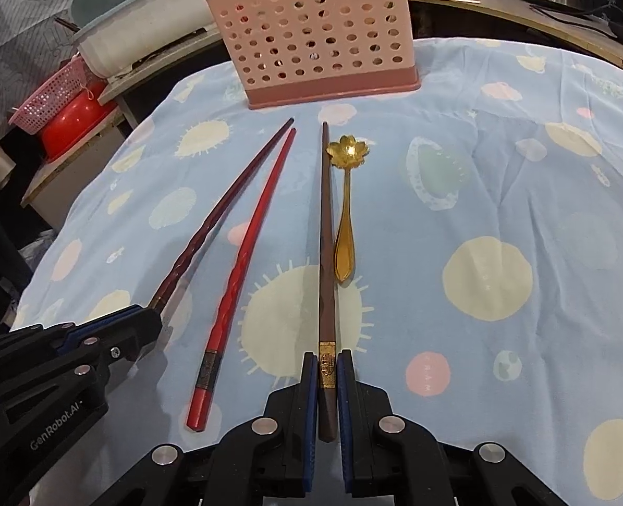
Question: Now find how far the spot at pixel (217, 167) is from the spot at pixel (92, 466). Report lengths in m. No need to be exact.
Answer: About 0.24 m.

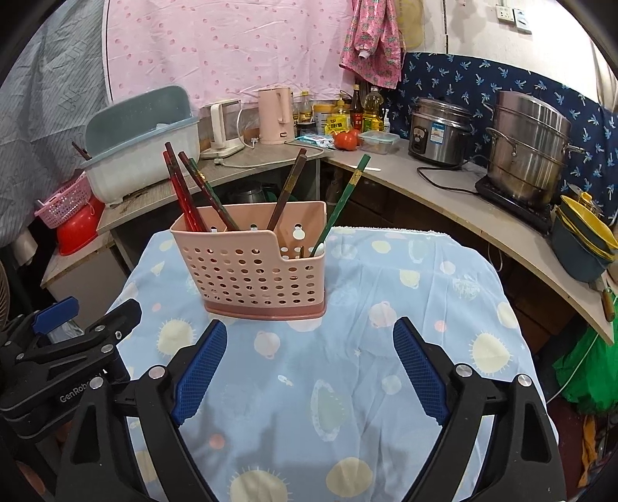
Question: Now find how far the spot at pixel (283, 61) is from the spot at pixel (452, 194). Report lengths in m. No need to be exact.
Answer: About 0.92 m.

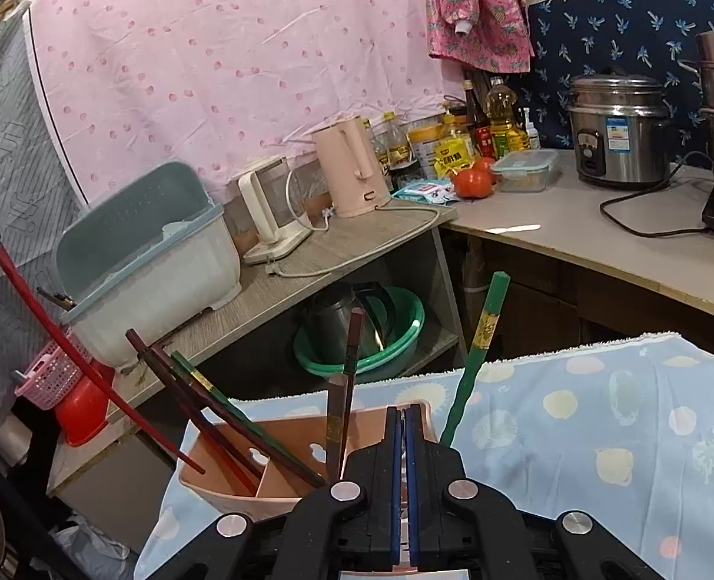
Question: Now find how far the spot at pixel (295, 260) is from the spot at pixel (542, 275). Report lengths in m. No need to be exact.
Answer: About 0.55 m.

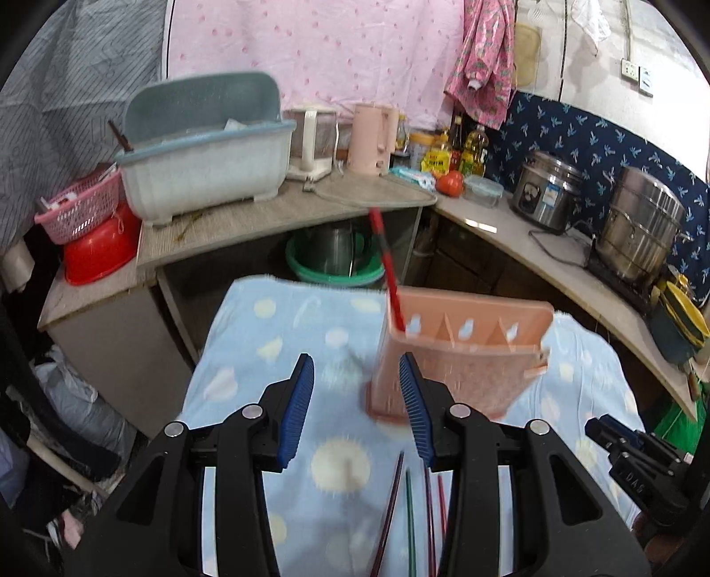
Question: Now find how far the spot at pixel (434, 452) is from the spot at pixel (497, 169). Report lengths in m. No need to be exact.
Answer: About 1.44 m.

